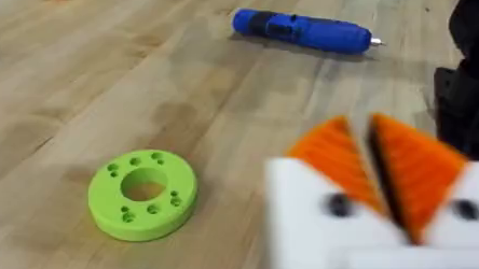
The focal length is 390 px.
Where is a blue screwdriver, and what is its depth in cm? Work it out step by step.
Position in the image: (330, 36)
Endpoints: (233, 21), (381, 42)
Span in pixels = sqrt((381 - 233)^2 + (42 - 21)^2) = 149 px
True span ≈ 23.0 cm
Distance from the camera = focal length * true span / span in pixels = 390 * 23.0 / 149 = 60.2 cm
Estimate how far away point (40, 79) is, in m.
0.47
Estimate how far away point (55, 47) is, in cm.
52.3
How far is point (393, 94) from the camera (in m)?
0.51
